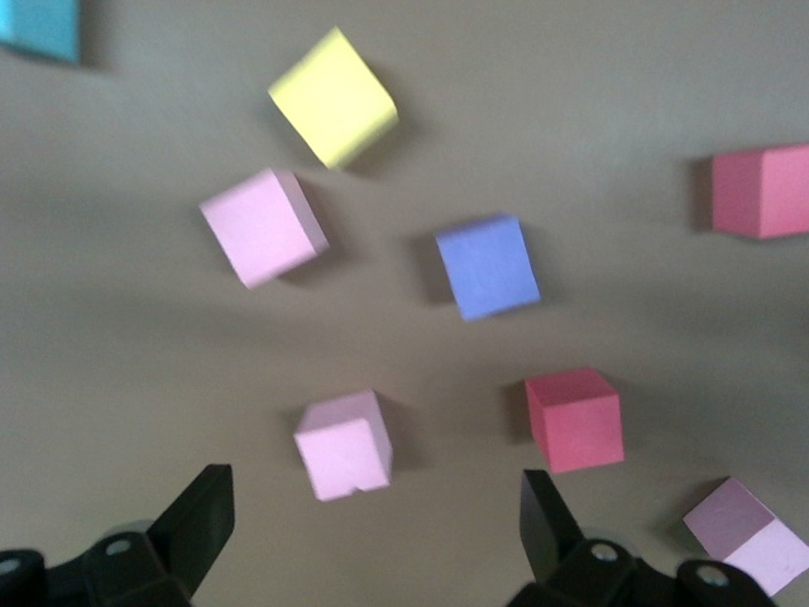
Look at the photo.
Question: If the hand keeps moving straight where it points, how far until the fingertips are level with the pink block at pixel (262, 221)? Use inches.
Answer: 7.5 inches

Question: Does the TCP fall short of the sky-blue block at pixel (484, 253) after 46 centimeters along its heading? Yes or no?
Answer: no

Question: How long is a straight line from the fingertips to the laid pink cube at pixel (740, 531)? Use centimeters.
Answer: 41.2 centimeters

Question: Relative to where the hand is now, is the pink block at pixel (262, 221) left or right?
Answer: left

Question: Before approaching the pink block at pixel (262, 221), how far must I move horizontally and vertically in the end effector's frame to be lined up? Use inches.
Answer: left 3.7 inches and up 4.2 inches

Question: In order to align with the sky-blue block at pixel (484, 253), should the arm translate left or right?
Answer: right

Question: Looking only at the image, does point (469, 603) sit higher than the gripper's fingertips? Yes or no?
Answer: no

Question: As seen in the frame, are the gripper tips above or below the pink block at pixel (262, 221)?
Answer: below

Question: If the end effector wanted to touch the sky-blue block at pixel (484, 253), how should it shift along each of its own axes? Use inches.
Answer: right 2.5 inches, up 3.3 inches and forward 7.7 inches

